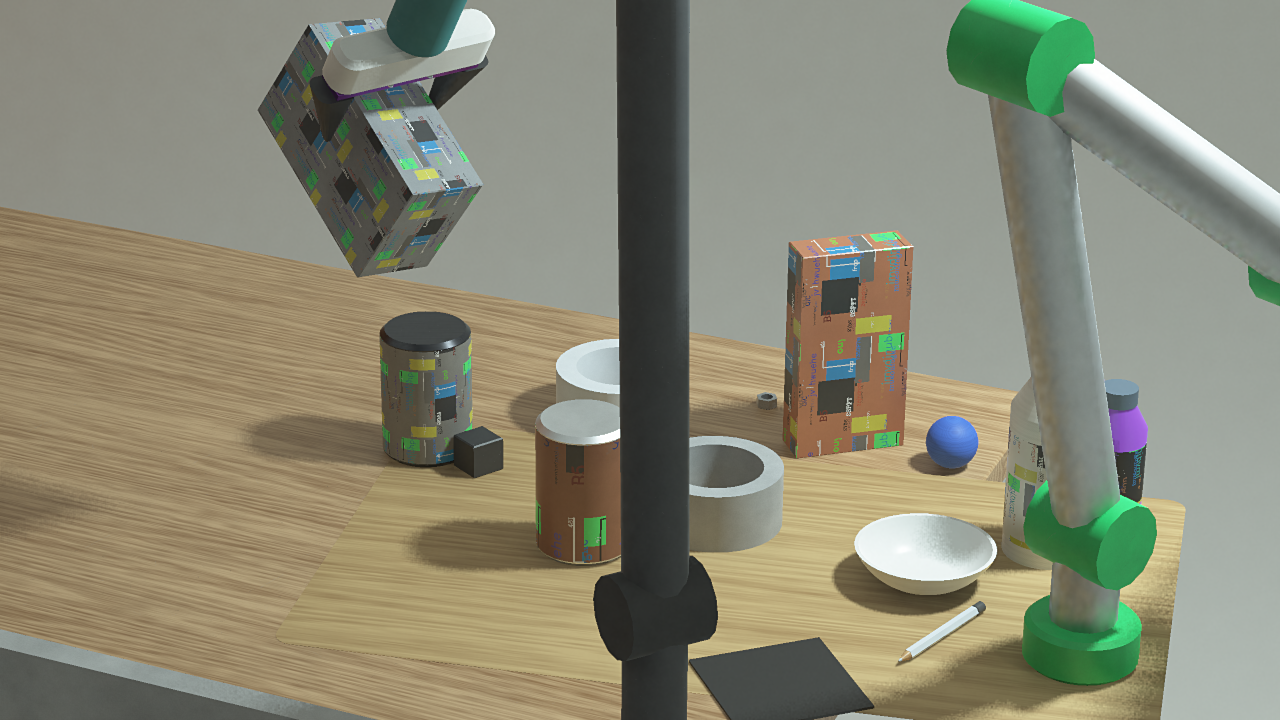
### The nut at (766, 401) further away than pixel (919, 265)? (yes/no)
no

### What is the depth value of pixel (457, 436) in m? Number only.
2.46

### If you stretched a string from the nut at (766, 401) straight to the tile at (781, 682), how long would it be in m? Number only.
0.45

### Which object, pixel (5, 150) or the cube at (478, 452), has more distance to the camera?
pixel (5, 150)

